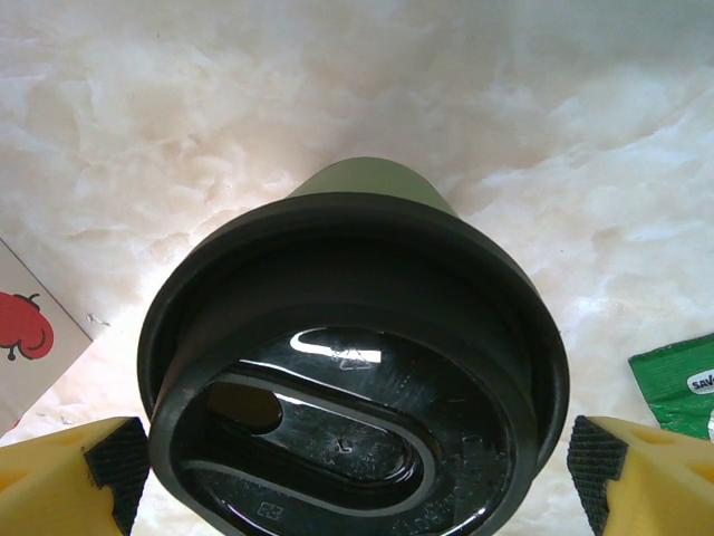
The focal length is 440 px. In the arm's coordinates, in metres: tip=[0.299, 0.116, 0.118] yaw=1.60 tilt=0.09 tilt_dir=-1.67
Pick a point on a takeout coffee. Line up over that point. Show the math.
Takeout coffee: at (353, 370)
Going straight down, the gripper lands at: (360, 438)
Offset right in the image ≈ -0.001 m
Offset up in the image ≈ 0.024 m
Image right, in the arm's axes = (cos(yaw), sin(yaw)) = (cos(1.60), sin(1.60)) = (-0.029, 1.000)
Image up, in the arm's axes = (-sin(yaw), cos(yaw)) = (-1.000, -0.029)
Move = offset right × image right + offset up × image up = -0.001 × (-0.029, 1.000) + 0.024 × (-1.000, -0.029) = (-0.024, -0.002) m
Goal = tip + move = (0.299, 0.116) + (-0.024, -0.002) = (0.275, 0.114) m
Length of the move = √((-0.024)² + (-0.002)²) = 0.024 m
Lined up before moving (within 0.02 m)? 0.024 ≥ 0.02, so no
